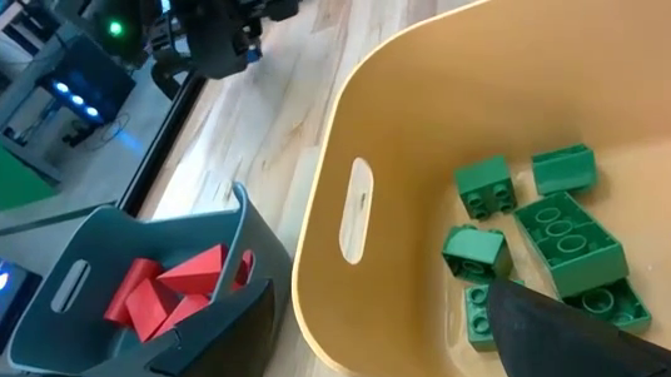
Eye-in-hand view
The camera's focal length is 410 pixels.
Which is closer, the green block seen at column 581, row 252 or the yellow tray seen at column 516, row 79, to the gripper fingertips? Answer in a sentence. Answer: It would be the green block.
